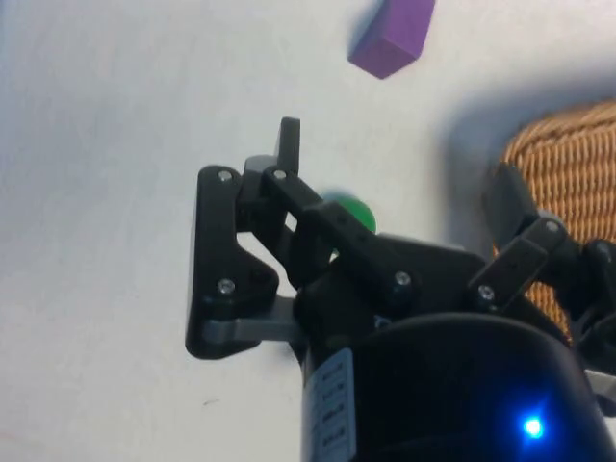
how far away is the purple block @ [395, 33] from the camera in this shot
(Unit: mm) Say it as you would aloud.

three hundred thirty-five millimetres

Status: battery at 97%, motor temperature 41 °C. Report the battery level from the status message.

The battery level is 97%.

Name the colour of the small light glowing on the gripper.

The small light on the gripper is glowing blue.

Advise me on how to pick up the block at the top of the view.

Line the fingers up with two opposite sides of the block, close them gently, and lift straight up.

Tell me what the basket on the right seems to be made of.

The basket seems to be made of woven wicker or a similar fibre.

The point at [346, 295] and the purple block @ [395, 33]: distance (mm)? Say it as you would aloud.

two hundred thirty-seven millimetres

